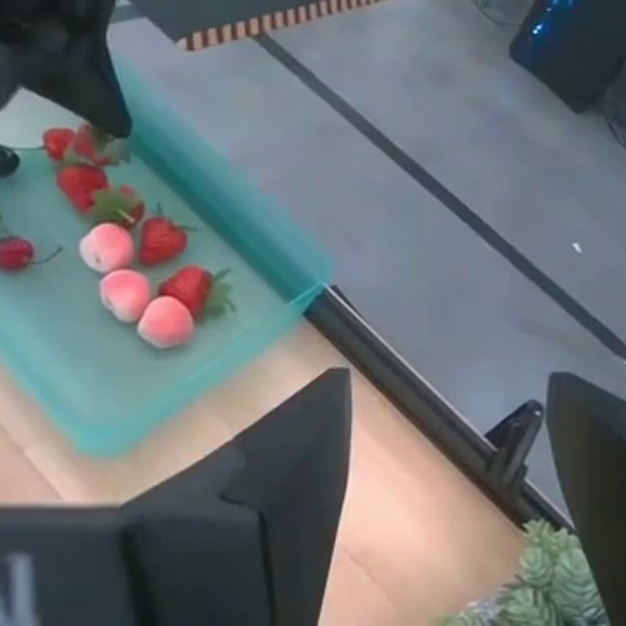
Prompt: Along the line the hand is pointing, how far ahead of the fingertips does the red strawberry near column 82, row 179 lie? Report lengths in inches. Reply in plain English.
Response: Counting only the direction the gripper points, the red strawberry near column 82, row 179 is ahead of the jaw tips by 12.0 inches.

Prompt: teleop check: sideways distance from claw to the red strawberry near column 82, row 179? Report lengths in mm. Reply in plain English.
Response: The sideways correction needed to align the end effector with the red strawberry near column 82, row 179 is 233 millimetres left.

